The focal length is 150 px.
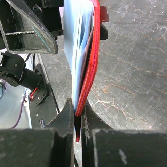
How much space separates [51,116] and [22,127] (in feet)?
0.510

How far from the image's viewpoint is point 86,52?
9.0 cm

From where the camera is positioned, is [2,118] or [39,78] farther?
[2,118]

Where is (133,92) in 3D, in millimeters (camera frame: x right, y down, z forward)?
(91, 16, 278)

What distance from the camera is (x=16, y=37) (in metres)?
0.191

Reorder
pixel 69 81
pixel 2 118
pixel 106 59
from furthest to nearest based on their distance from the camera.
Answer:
pixel 2 118
pixel 69 81
pixel 106 59

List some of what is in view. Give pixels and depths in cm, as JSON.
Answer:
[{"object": "card holder", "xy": [89, 69], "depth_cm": 8.5}]

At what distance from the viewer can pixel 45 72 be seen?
0.550 meters

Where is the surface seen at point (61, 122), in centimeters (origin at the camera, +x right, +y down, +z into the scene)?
(-1.3, 2.2, 8.7)

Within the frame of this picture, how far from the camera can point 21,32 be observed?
0.178 meters

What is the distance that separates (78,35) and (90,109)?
0.053 metres

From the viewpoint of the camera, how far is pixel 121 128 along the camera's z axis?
0.265m

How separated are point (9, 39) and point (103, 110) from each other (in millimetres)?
211

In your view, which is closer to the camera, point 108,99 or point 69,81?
point 108,99

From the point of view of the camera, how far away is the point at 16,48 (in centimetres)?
19.4

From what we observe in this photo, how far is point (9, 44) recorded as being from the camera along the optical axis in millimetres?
188

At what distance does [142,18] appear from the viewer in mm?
334

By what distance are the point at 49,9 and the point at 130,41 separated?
0.186 metres
